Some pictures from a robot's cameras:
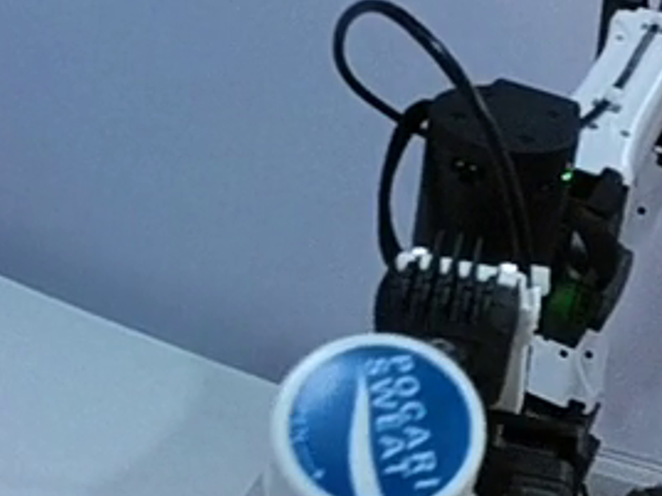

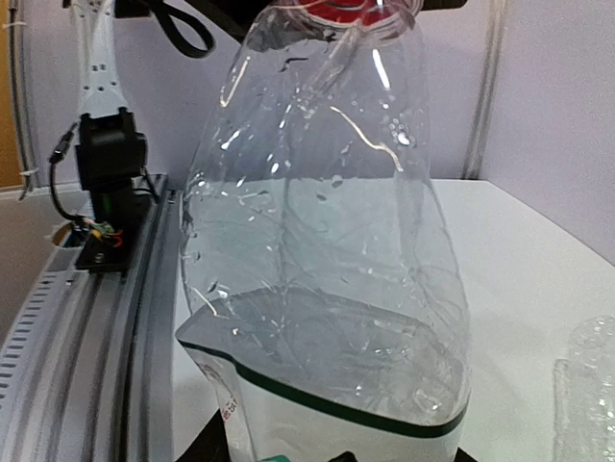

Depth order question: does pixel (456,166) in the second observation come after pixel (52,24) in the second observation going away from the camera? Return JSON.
{"value": true}

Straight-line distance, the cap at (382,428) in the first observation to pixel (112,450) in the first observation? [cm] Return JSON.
{"value_cm": 58.2}

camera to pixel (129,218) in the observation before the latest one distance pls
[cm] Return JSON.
{"value_cm": 87.1}

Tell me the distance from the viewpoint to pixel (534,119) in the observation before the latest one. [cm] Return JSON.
{"value_cm": 30.7}

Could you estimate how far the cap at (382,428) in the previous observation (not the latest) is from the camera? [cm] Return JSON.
{"value_cm": 11.9}

